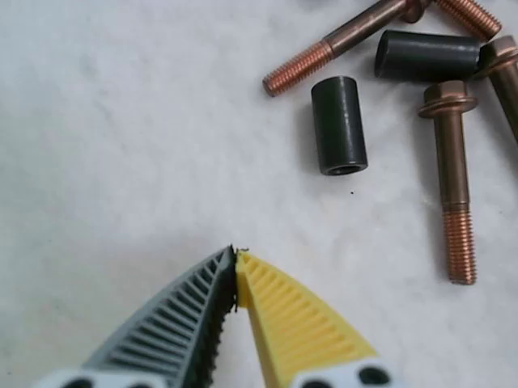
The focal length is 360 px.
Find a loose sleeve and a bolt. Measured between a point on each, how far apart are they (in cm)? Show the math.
Loose sleeve: pixel (340, 124), depth ≈ 13.7 cm
Bolt: pixel (452, 177), depth ≈ 13.7 cm
Offset in the image plane ≈ 4.6 cm
Depth offset = 13.7 - 13.7 = 0.0 cm
Total distance = √(offset in the image plane² + depth offset²) = √(4.6² + 0.0²) = 4.6 cm
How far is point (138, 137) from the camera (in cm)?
15.9
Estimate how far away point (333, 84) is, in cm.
14.0
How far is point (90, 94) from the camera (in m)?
0.165
